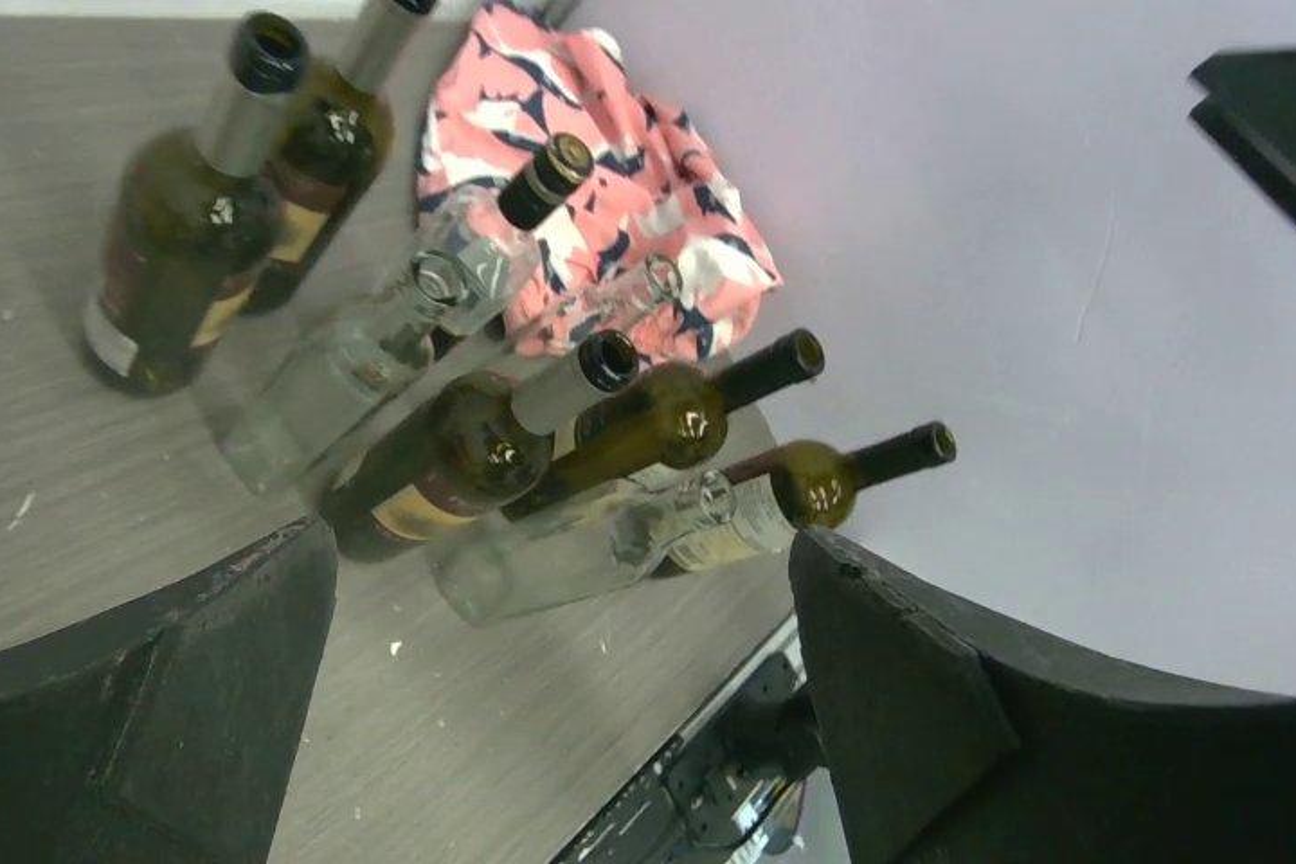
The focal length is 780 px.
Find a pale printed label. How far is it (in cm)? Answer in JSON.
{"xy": [114, 350], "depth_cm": 44.5}
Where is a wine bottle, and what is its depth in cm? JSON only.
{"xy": [193, 233], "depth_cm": 35.5}
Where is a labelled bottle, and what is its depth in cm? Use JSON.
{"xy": [654, 431], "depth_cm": 50.2}
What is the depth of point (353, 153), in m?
0.427
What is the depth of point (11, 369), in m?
0.462
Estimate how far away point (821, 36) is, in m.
0.743
